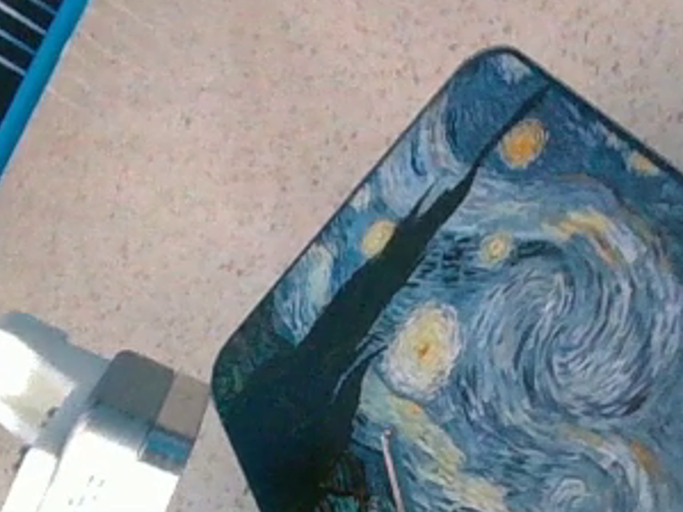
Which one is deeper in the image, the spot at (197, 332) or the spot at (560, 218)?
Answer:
the spot at (197, 332)
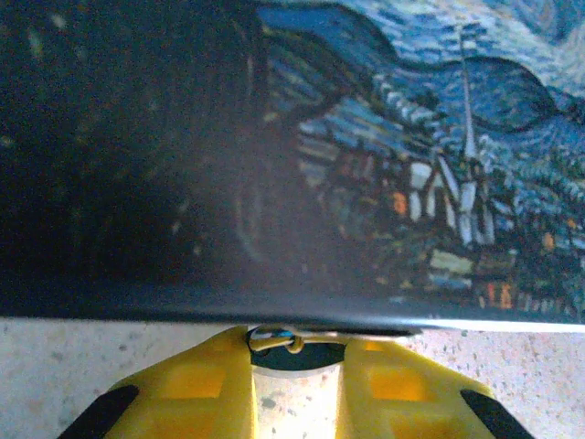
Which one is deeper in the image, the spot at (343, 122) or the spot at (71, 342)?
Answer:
the spot at (71, 342)
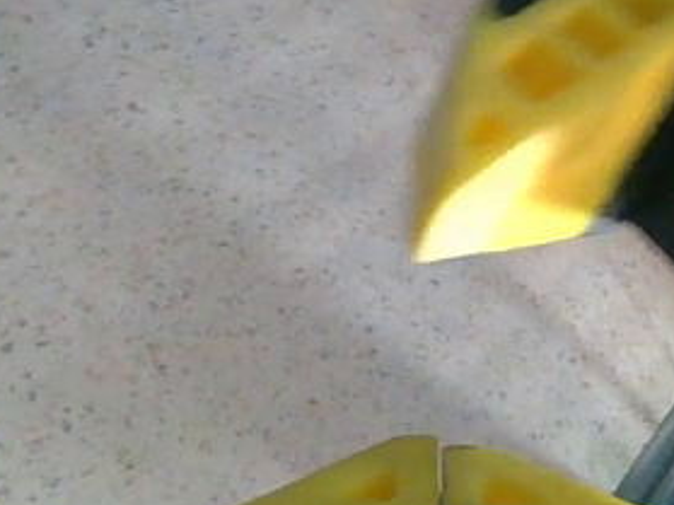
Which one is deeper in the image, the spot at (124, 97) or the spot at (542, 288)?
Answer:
the spot at (542, 288)
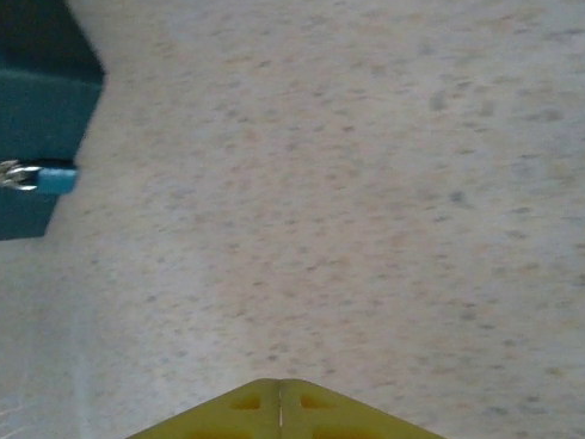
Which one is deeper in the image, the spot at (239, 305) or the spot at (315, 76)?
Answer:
the spot at (239, 305)
